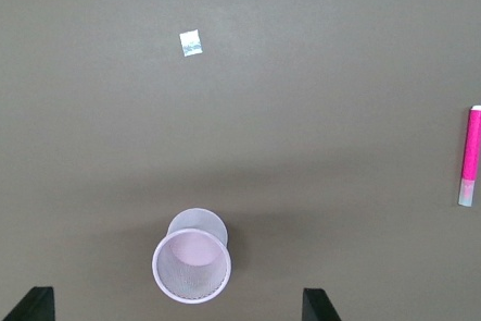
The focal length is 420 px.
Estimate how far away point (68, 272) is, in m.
0.588
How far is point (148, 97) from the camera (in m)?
0.553
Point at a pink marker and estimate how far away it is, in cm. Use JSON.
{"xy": [477, 116], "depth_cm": 53.2}
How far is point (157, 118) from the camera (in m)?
0.556
